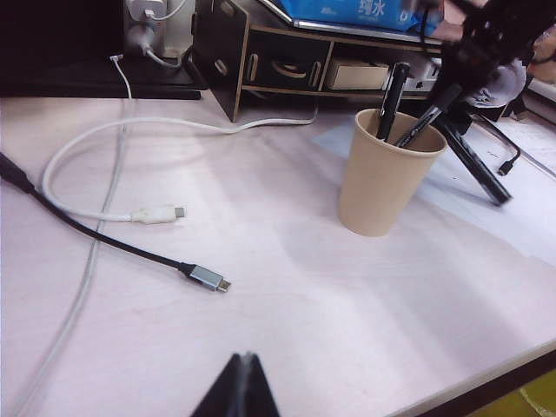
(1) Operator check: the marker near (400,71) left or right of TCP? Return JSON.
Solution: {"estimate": "right"}
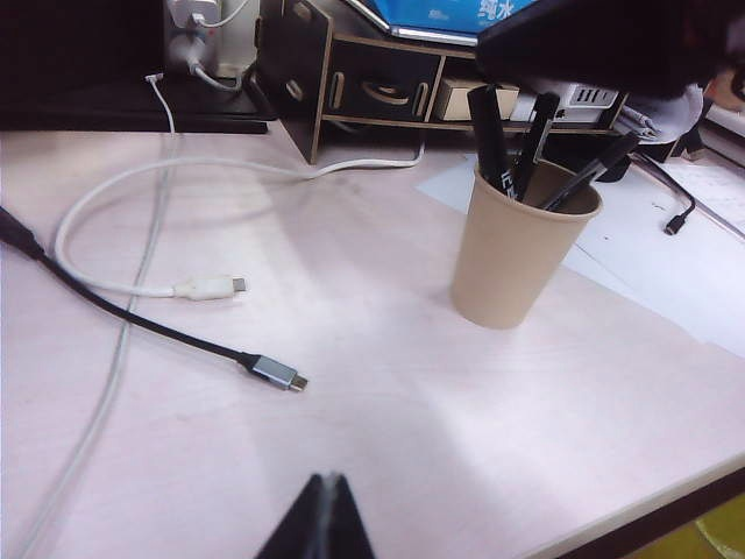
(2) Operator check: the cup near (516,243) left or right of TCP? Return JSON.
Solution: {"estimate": "right"}
